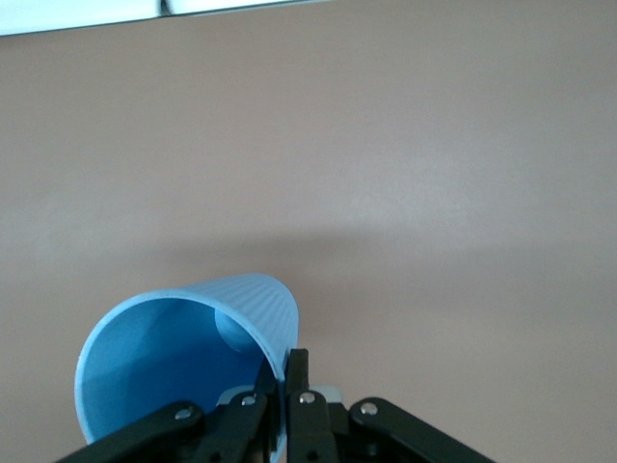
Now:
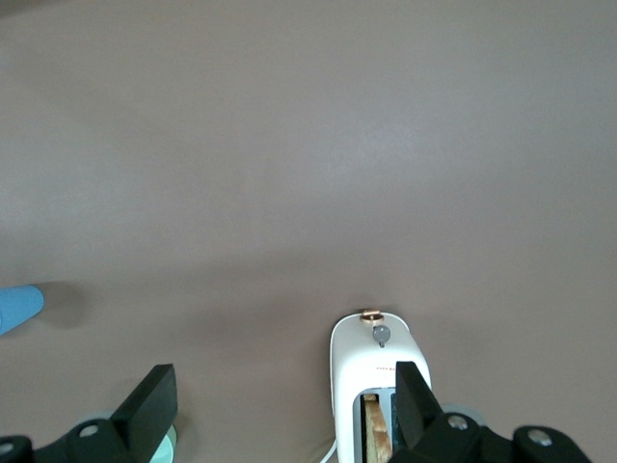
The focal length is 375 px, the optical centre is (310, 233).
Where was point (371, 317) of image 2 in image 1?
out of view
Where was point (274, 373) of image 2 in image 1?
out of view
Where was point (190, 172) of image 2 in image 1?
[92, 307]
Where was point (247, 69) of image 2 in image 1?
[183, 174]
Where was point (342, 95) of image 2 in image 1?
[316, 224]
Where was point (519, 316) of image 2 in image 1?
out of view
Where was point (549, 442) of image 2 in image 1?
on the gripper
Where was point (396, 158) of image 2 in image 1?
[390, 325]
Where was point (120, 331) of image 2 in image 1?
out of view
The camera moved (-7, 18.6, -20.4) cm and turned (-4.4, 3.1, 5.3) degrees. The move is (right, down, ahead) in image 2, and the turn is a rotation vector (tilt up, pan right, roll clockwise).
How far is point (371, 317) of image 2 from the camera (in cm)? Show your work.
Match in image 1: out of view, so can't triangulate
Depth by eye ≈ 61.0 cm
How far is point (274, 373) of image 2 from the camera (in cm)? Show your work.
Match in image 1: out of view, so can't triangulate
Depth by eye ≈ 67.7 cm
